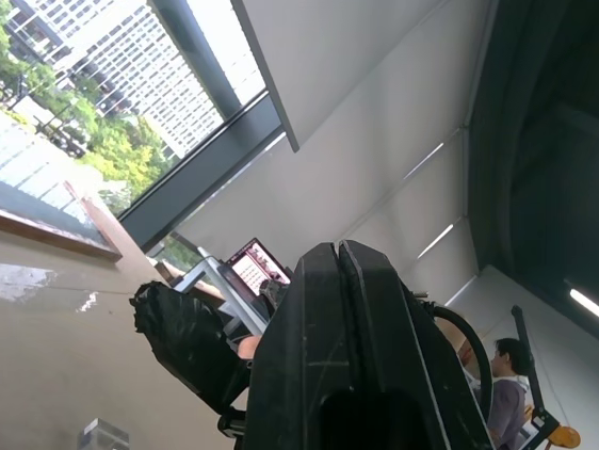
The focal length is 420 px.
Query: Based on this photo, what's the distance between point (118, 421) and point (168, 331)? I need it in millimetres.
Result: 191mm.
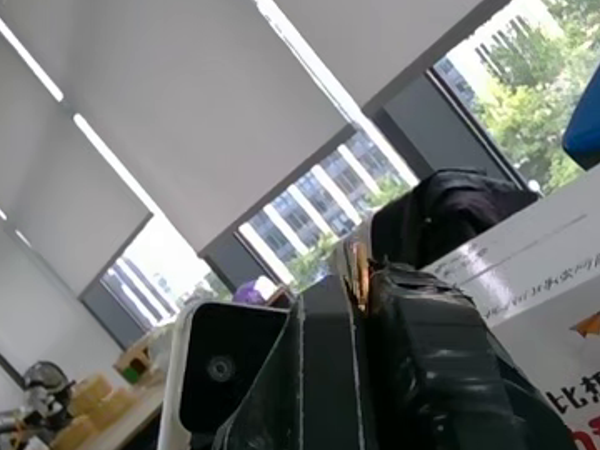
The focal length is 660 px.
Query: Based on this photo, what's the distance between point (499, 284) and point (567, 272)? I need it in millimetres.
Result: 40mm.
